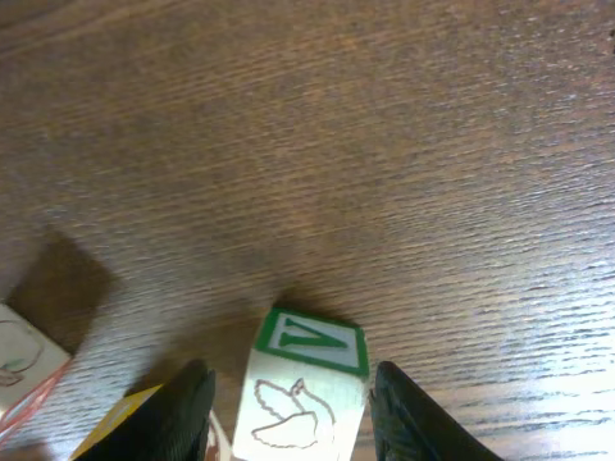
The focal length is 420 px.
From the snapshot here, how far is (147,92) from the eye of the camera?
11.9 cm

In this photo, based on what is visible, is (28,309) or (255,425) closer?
(255,425)

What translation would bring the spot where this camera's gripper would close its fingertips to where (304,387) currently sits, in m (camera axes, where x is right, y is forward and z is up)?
(0.003, 0.002, -0.002)

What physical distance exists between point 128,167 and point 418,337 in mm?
102

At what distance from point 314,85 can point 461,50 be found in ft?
0.132

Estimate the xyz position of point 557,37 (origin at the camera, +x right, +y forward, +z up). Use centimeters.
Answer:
(6.5, 11.0, 5.0)

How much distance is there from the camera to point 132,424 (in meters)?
0.063

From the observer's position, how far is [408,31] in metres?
0.112

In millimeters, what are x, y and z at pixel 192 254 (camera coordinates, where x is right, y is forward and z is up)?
(-36, 127, -7)

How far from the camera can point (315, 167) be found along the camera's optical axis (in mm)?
120

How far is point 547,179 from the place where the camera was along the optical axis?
0.117 meters

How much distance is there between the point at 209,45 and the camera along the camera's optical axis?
0.381 ft

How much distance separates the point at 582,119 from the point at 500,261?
4.3cm

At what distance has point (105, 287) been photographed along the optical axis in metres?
0.131

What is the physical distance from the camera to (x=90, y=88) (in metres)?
0.120

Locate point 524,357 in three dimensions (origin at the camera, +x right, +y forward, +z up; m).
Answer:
(0.065, 0.126, -0.038)

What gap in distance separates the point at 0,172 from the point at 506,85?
0.502ft

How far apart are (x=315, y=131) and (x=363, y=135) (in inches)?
0.53

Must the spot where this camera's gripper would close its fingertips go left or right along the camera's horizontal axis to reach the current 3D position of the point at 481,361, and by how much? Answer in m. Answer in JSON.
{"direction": "right", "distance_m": 0.057}

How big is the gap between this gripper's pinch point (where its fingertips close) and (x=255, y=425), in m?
0.017

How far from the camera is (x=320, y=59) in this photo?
0.115 m

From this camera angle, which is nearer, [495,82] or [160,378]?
[495,82]

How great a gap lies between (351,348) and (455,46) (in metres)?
0.085

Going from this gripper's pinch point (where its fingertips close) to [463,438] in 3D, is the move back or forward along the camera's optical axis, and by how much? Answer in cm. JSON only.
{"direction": "back", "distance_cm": 3.2}
